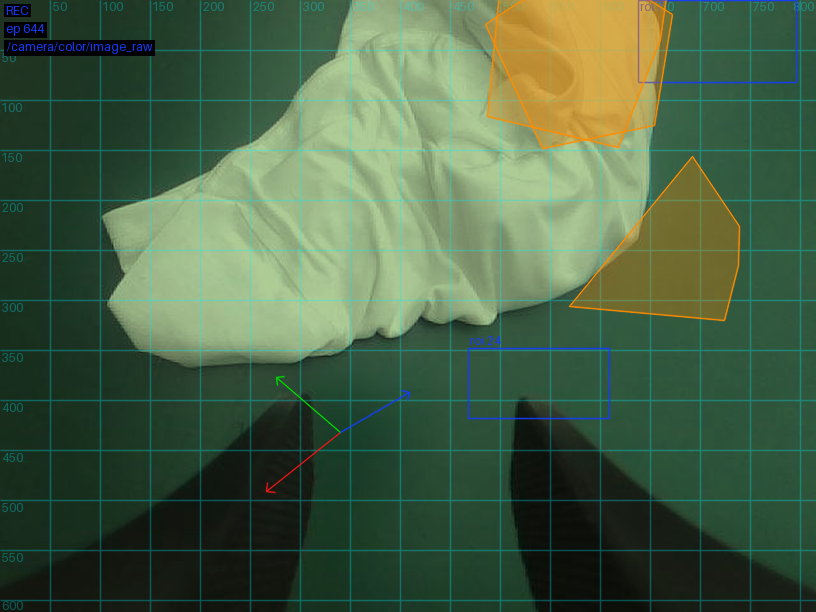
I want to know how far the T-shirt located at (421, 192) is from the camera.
Approximately 0.340 m

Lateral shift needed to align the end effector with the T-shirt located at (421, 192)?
0.006 m to the right

